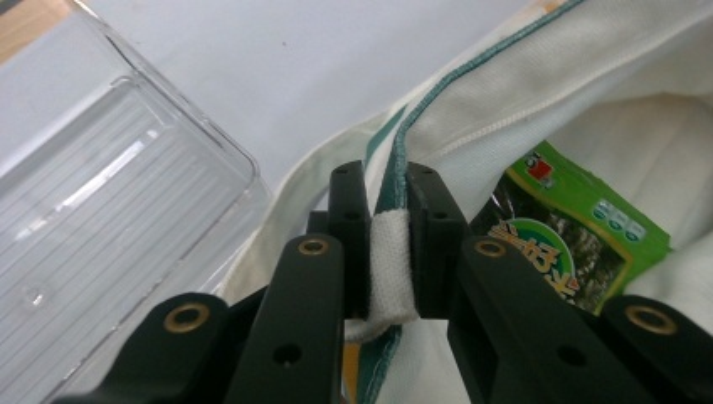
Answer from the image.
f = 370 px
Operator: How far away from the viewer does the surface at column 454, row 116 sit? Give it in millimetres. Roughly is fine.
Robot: 145
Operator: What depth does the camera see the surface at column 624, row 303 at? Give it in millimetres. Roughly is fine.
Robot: 63
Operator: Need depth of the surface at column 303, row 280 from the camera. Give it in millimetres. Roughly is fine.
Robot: 67
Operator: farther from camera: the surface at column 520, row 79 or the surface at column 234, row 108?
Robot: surface at column 234, row 108
